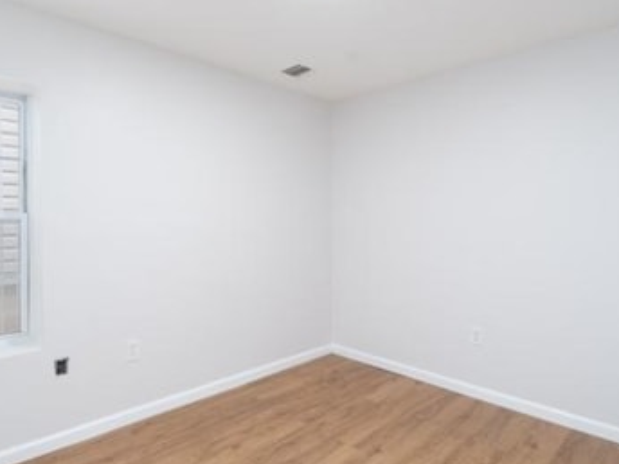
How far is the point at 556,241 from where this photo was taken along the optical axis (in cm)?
295

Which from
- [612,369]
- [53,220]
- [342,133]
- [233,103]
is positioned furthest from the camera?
[342,133]

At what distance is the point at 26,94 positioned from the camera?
7.47 ft

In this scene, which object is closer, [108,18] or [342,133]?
[108,18]

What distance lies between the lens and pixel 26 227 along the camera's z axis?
90.4 inches

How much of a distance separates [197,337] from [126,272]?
0.75m

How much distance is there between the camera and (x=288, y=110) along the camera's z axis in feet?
12.3

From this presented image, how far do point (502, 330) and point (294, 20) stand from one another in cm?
254

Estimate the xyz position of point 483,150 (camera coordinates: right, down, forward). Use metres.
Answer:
(1.25, -0.62, 3.25)

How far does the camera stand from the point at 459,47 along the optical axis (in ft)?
9.72

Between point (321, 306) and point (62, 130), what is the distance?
2722 mm

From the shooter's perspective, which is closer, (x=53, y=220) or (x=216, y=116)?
(x=53, y=220)

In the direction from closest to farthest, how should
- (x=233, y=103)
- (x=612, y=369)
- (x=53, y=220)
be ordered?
1. (x=53, y=220)
2. (x=612, y=369)
3. (x=233, y=103)

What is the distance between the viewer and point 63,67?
7.63 ft

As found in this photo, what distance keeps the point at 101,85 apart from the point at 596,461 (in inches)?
142

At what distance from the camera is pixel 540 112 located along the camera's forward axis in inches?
118

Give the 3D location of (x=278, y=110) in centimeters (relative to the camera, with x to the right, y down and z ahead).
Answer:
(-31, -107, 366)

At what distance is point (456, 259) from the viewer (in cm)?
342

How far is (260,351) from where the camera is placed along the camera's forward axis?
357 cm

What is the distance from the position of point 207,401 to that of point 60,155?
77.5 inches

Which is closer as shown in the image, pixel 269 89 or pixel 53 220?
pixel 53 220

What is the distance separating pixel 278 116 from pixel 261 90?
26cm

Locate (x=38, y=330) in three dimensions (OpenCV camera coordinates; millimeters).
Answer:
(-1565, 557, 2296)
